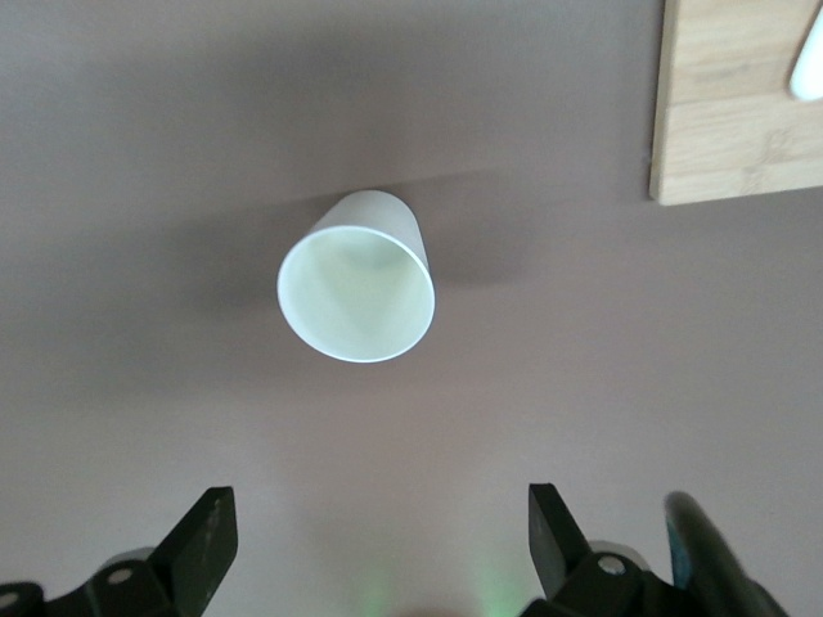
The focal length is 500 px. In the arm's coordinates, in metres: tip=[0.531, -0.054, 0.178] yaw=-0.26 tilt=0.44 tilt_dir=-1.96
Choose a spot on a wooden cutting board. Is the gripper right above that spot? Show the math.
Wooden cutting board: at (733, 134)
Where the gripper would land: (409, 265)
Error right in the image: about 0.169 m
Error up in the image: about 0.080 m
Image right, in the arm's axes = (cos(yaw), sin(yaw)) = (cos(-0.26), sin(-0.26)) = (0.966, -0.257)
Image up, in the arm's axes = (-sin(yaw), cos(yaw)) = (0.257, 0.966)
Move = error right * image right + error up * image up = 0.169 * (0.966, -0.257) + 0.080 * (0.257, 0.966) = (0.184, 0.034) m
Goal = tip + move = (0.531, -0.054) + (0.184, 0.034) = (0.715, -0.020) m
Length of the move = sqrt(0.184^2 + 0.034^2) = 0.187 m
Lined up (within 0.02 m)? 0.187 >= 0.02, so no
